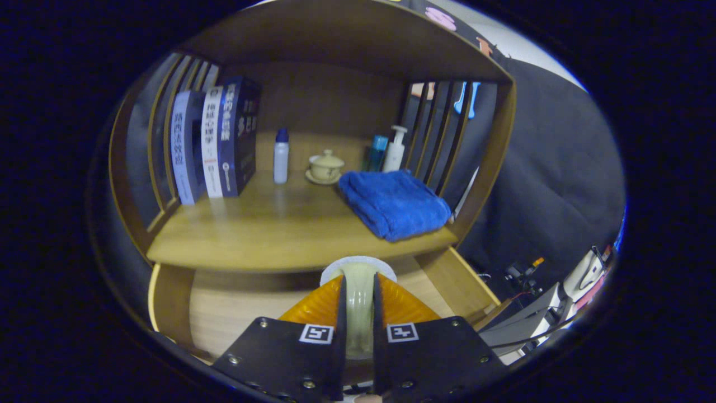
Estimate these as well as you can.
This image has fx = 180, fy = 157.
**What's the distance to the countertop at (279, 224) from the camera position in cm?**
26.2cm

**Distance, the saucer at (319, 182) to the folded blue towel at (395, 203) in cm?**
19.7cm

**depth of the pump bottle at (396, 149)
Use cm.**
43.9cm

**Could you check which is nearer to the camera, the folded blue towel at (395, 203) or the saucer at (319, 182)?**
the folded blue towel

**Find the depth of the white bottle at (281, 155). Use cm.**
34.2cm

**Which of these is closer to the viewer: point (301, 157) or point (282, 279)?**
point (282, 279)

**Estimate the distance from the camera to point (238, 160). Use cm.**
27.9cm

